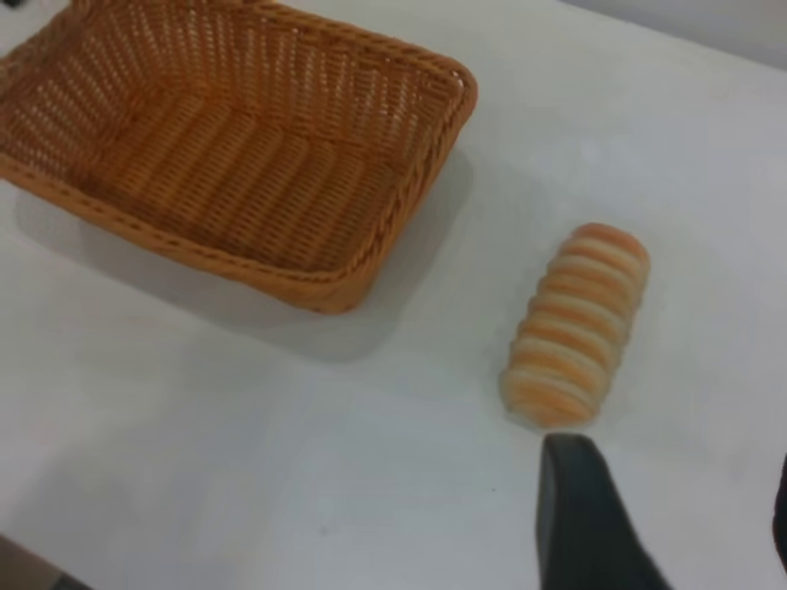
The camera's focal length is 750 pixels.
What is the direct line distance between the bread @ (577, 326) and the basket @ (234, 141)?
Options: 47.0 centimeters | 73.5 centimeters | 30.0 centimeters | 115.0 centimeters
30.0 centimeters
Not the length, the width: how wide is the bread @ (577, 326)?
Options: 21.2 centimeters | 11.6 centimeters | 3.5 centimeters | 6.4 centimeters
6.4 centimeters
how big is the bread @ (577, 326) lengthwise
Options: 8.1 centimeters | 14.4 centimeters
14.4 centimeters
